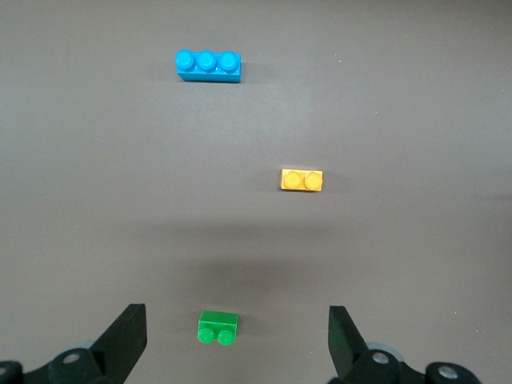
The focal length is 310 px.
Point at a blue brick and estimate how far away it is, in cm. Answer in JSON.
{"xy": [205, 66], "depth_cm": 45.0}
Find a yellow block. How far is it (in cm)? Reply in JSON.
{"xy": [294, 179], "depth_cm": 47.1}
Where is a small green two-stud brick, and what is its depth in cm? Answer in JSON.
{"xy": [218, 326], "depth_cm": 50.1}
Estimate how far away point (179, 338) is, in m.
0.545
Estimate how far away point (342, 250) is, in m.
0.532
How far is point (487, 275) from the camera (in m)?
0.545
